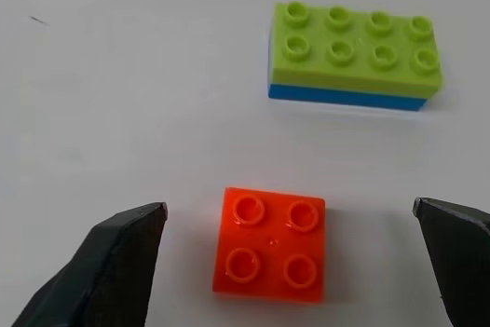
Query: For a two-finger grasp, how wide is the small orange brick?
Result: Approx. 29 mm.
